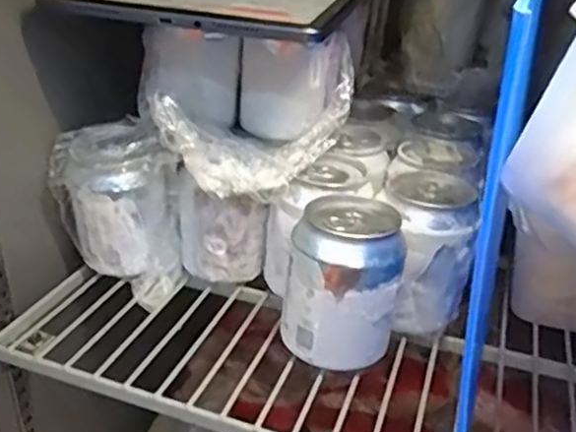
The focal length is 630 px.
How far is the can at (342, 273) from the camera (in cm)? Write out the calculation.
Edges: (355, 196), (331, 371)
Actual span ≈ 10.4 cm
Span in the image = √((355 - 331)² + (371 - 196)²) = 177 px
Distance = focal length · actual span / span in the image = 630 · 10.4 / 177 = 37.0 cm
